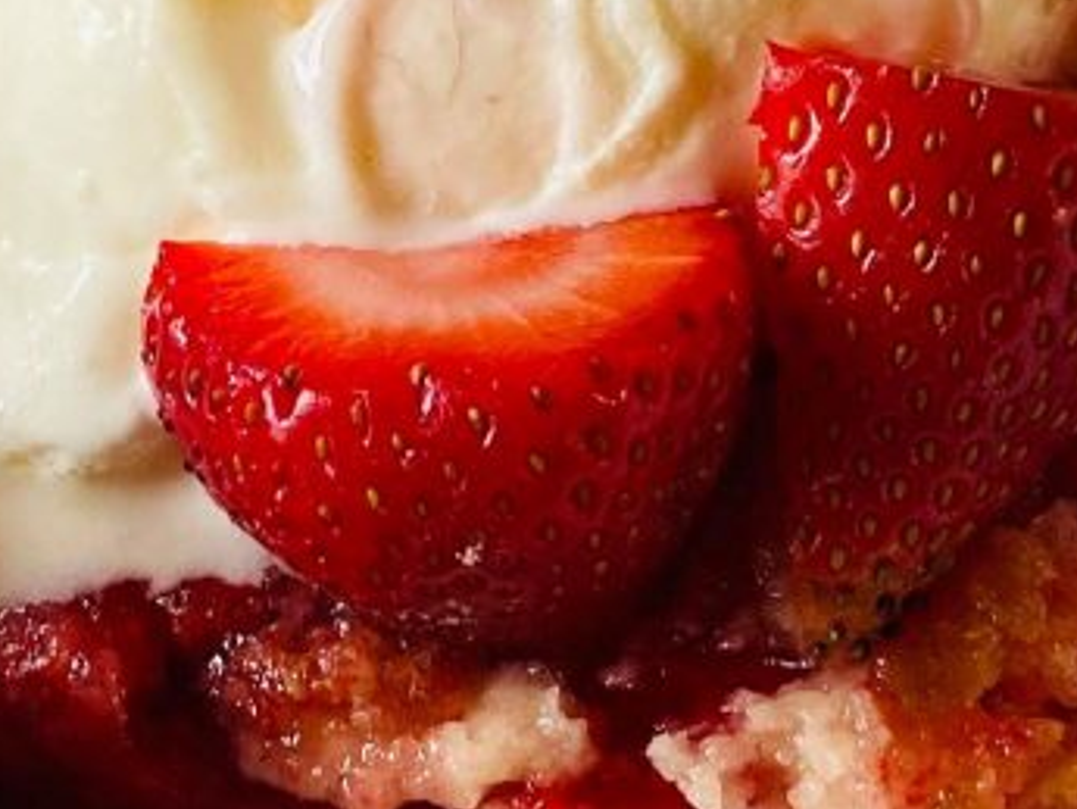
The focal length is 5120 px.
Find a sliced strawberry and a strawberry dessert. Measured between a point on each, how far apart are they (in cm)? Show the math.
Sliced strawberry: pixel (460, 407), depth ≈ 24.8 cm
Strawberry dessert: pixel (516, 138), depth ≈ 26.0 cm
Difference across the image ≈ 1.4 cm
Depth difference = 26.0 - 24.8 = 1.2 cm
Total distance = √(difference across the image² + depth difference²) = √(1.4² + 1.2²) = 1.8 cm
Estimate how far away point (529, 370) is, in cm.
24.8
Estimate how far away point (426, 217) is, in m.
0.262
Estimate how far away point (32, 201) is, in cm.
26.7
